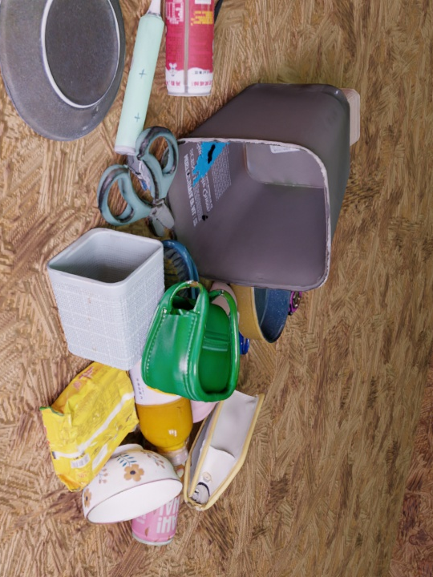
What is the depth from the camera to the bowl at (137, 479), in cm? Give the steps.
Opposite edges: (81, 492), (181, 492)
Real span parallel to the image plane: about 11.3 cm
Span in pixels = 181 - 81 = 100 px
Focal length: about 740 px
Distance from the camera = focal length * real span / span in pixels = 740 * 11.3 / 100 = 83.6 cm
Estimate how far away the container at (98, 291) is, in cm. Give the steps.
Opposite edges: (107, 228), (107, 365)
Real span parallel to the image plane: about 13.9 cm
Span in pixels = 365 - 228 = 137 px
Distance from the camera = focal length * real span / span in pixels = 740 * 13.9 / 137 = 75.1 cm
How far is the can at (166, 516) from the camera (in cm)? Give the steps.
Opposite edges: (166, 452), (150, 545)
Real span parallel to the image plane: about 12.0 cm
Span in pixels = sqrt((166 - 150)^2 + (545 - 452)^2) = 94 px
Distance from the camera = focal length * real span / span in pixels = 740 * 12.0 / 94 = 94.5 cm
